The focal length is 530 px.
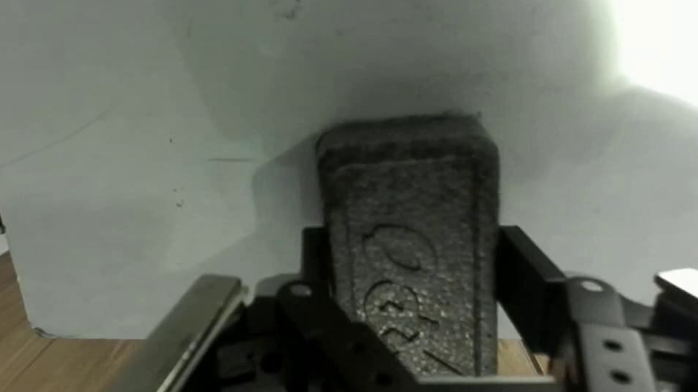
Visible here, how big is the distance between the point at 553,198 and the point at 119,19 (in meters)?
0.15

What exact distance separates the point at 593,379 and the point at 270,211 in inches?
4.64

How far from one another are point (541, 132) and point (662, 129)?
0.04 metres

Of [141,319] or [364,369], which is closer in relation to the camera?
[364,369]

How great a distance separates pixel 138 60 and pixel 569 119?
0.455 feet

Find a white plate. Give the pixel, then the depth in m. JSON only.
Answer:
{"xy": [95, 111], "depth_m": 0.179}

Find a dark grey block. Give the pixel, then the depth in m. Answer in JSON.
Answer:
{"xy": [413, 234], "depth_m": 0.156}

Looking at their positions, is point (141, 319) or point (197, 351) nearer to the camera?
point (197, 351)

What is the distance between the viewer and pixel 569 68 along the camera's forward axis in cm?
16.5

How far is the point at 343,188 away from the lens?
0.15 m

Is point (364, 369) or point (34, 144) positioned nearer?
point (364, 369)

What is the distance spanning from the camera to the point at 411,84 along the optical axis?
0.555 ft

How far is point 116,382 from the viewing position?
0.09 m

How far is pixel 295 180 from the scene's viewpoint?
180mm

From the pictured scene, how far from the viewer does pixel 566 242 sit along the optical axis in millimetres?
179

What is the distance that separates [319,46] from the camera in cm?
16.8

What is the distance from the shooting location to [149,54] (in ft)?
0.56

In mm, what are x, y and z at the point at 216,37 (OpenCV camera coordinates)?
(-42, -51, 169)

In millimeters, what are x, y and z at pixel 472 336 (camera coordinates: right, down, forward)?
(37, 42, 162)
